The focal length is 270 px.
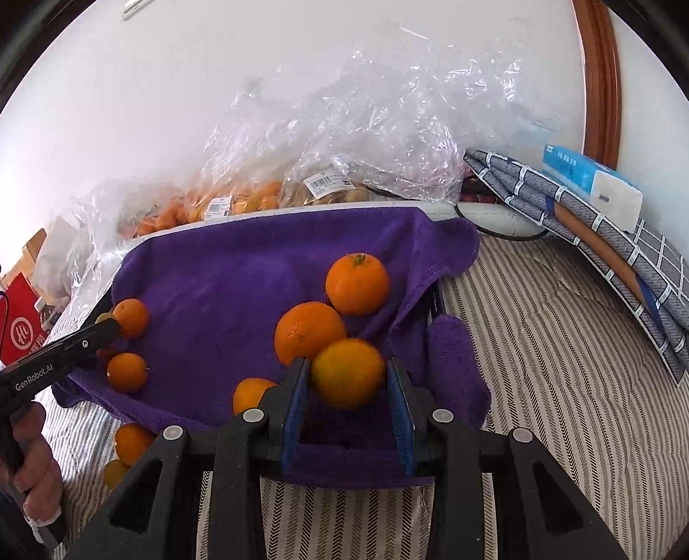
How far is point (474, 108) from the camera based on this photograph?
0.573ft

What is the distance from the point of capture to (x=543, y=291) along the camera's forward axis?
182 millimetres

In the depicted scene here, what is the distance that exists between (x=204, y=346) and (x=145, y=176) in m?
0.447

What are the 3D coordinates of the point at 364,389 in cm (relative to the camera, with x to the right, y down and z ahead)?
(0.8, 4.5, 10.6)

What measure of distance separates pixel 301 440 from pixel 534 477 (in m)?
0.111

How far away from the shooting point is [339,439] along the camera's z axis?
11.9 cm

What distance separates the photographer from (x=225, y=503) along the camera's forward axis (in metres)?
0.040

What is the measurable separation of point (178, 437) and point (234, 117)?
1.376 ft

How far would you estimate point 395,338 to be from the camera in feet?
0.494

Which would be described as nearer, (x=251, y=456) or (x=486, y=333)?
(x=251, y=456)

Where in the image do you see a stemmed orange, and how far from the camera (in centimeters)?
(357, 284), 16.7 centimeters

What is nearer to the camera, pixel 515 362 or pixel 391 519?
pixel 391 519

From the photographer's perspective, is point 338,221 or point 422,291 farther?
point 338,221

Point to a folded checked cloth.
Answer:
[606, 243]

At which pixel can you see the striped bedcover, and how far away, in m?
(541, 348), 0.143 m

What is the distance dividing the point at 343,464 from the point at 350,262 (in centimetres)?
12.0

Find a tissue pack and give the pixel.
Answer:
(593, 190)

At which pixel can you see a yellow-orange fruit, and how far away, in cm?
[348,373], 10.6 cm

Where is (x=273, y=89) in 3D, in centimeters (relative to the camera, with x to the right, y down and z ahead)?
(-10.4, -28.0, 31.5)

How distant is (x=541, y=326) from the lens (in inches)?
6.17

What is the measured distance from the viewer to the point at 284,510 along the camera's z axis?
0.095 meters

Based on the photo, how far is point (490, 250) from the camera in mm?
231
